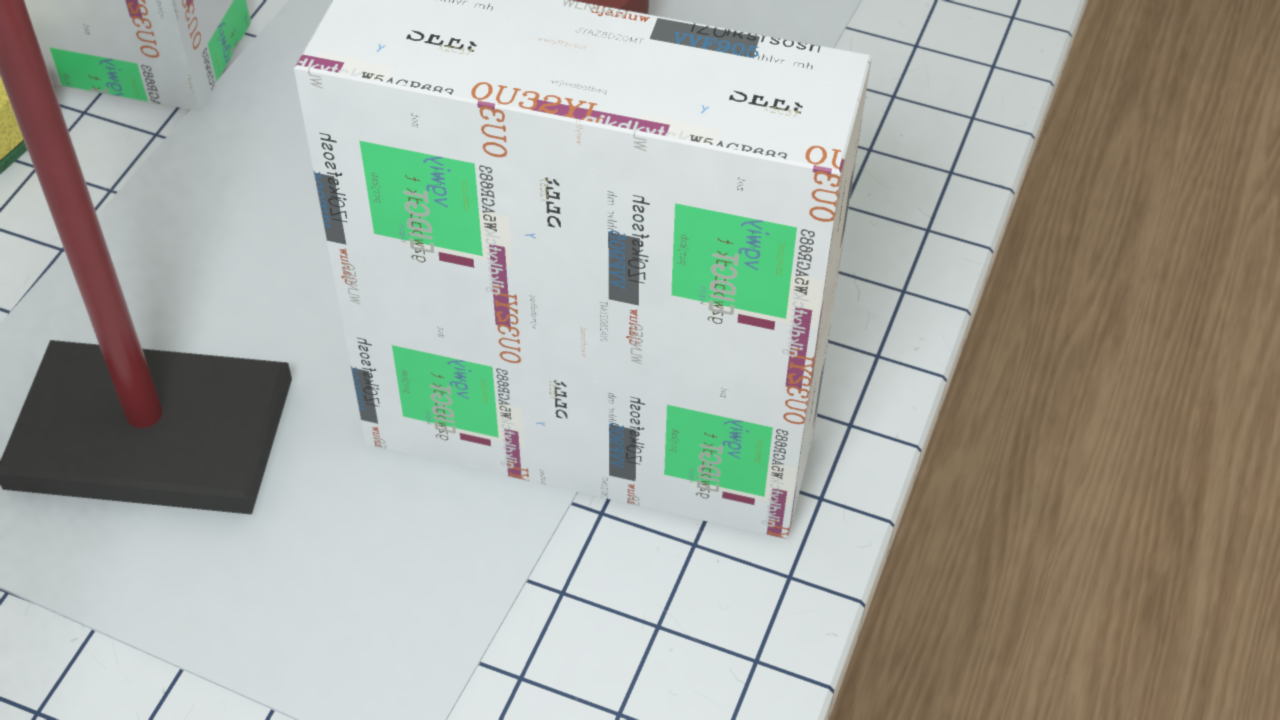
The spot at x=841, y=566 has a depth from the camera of 663 millimeters.
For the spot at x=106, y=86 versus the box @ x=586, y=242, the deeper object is the spot at x=106, y=86.
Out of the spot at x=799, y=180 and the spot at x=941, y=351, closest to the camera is the spot at x=799, y=180.
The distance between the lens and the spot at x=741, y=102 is 529 millimeters.
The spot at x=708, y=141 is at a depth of 518 millimeters.
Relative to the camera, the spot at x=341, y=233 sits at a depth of 594 millimeters.
